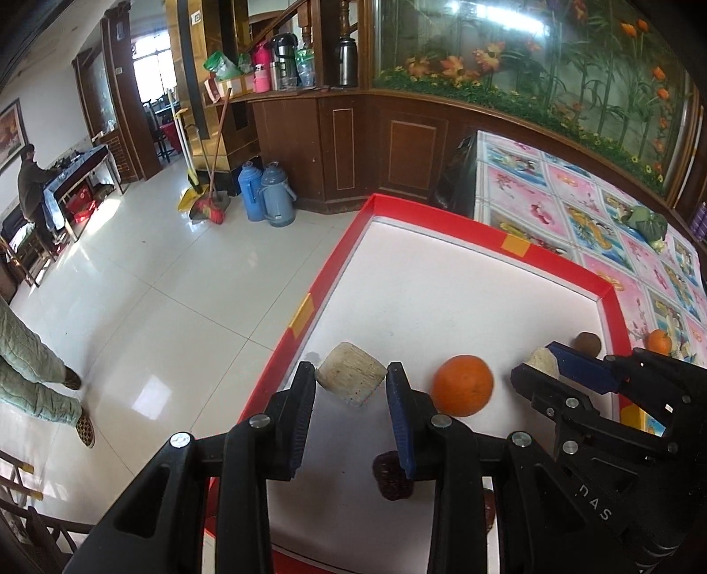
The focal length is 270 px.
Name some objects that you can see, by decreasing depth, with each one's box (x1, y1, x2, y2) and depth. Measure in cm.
yellow dustpan: [177, 185, 209, 212], 174.9 cm
broom: [192, 88, 232, 225], 158.0 cm
blue thermos: [258, 162, 297, 227], 138.3 cm
blue thermos: [238, 161, 264, 222], 134.5 cm
pink thermos: [254, 64, 271, 93], 112.6 cm
red and white tray: [241, 195, 631, 574], 19.4 cm
orange fruit: [431, 355, 494, 417], 11.9 cm
dried red date: [373, 450, 414, 501], 10.3 cm

